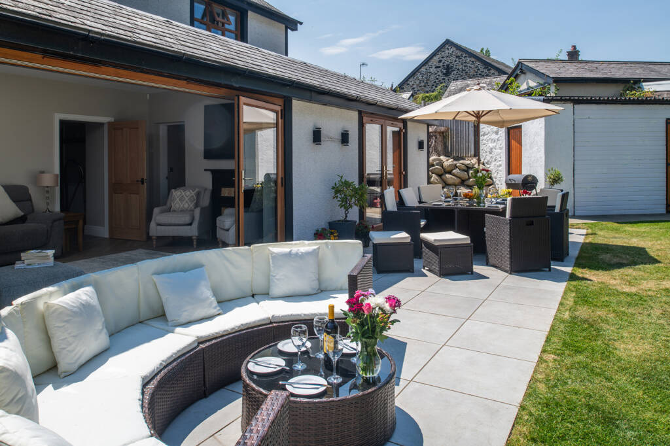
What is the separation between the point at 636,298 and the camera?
5.15 m

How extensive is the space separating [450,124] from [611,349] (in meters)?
13.2

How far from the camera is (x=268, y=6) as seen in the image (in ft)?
37.2

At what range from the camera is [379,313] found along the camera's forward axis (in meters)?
2.59

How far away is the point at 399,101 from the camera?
10828mm

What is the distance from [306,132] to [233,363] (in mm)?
5076

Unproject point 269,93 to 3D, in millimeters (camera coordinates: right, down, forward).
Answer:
(-914, -1814, 6805)

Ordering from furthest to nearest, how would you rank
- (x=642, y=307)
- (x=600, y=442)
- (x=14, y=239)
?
(x=14, y=239), (x=642, y=307), (x=600, y=442)

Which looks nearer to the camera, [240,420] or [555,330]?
[240,420]

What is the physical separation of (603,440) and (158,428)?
7.68 ft

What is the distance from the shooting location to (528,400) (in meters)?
2.99

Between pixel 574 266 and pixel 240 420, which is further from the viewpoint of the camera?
pixel 574 266

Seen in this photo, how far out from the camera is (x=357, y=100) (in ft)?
28.0

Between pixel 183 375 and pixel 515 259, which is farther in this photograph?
pixel 515 259

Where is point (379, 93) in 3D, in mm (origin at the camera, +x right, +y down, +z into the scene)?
(947, -2785, 10391)

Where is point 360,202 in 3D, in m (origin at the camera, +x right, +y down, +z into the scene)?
(0.44, -0.35, 8.26)

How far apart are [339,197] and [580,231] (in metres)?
5.45

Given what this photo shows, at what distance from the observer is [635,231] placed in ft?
32.0

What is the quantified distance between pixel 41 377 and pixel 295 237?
517 cm

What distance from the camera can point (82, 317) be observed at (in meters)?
2.68

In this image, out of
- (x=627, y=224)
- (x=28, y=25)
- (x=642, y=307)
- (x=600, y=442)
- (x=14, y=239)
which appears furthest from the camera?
(x=627, y=224)

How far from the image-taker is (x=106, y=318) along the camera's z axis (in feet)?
10.1

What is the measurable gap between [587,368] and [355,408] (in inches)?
77.1
